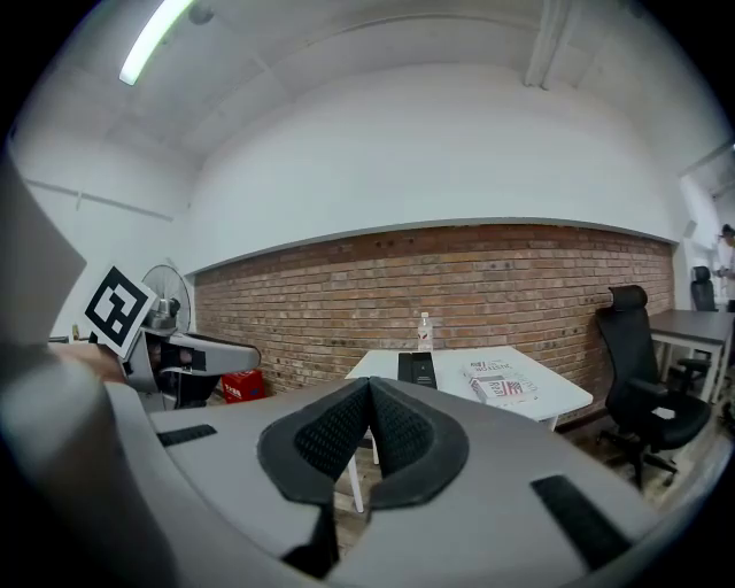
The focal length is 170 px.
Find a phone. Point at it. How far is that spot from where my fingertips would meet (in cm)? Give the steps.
Where the fingertips would meet: pixel (357, 375), depth ≈ 10.7 cm
Phone: pixel (416, 370), depth ≈ 53.5 cm
Ahead = object depth − fingertip depth = 53.5 − 10.7 = 42.8 cm
Right of the fingertips ≈ 16.5 cm
Down from the fingertips ≈ 20.1 cm
Straight-line distance = √(ahead² + right² + down²) = √(42.8² + 16.5² + 20.1²) = 50.1 cm
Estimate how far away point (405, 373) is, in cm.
52.9
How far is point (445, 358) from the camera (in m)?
0.778
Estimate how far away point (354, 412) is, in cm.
8.8
